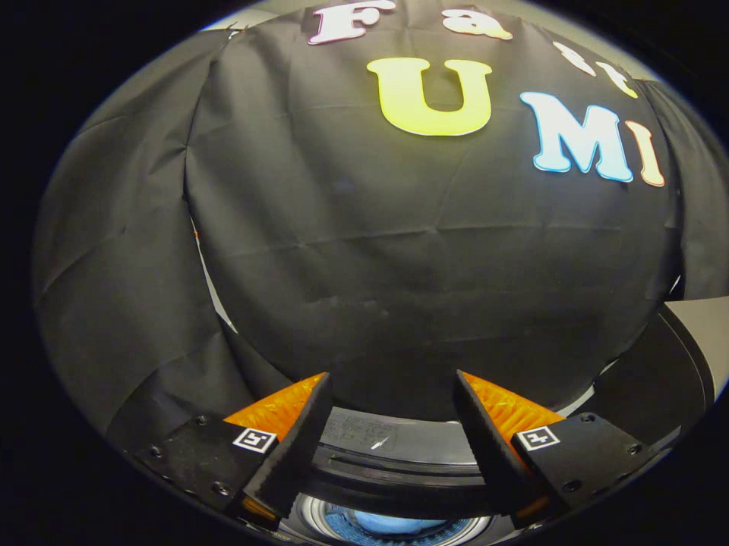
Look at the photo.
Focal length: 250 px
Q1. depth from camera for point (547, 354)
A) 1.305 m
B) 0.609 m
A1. B)

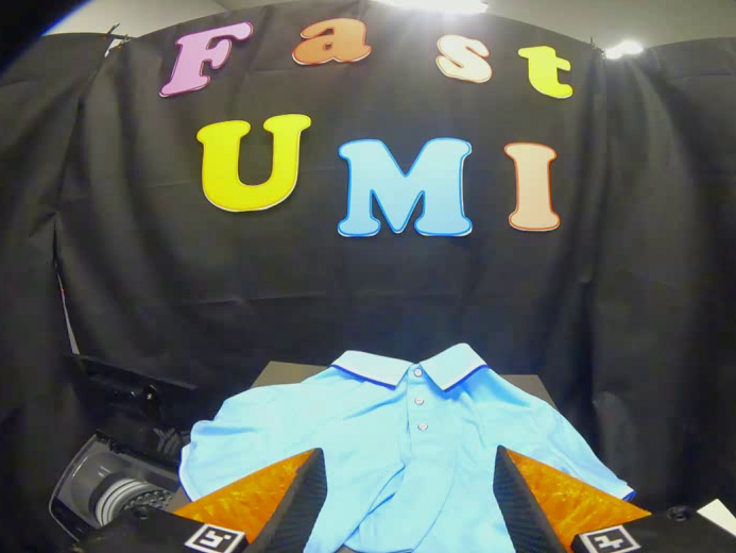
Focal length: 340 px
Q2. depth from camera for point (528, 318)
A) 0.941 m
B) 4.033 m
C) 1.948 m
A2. A)

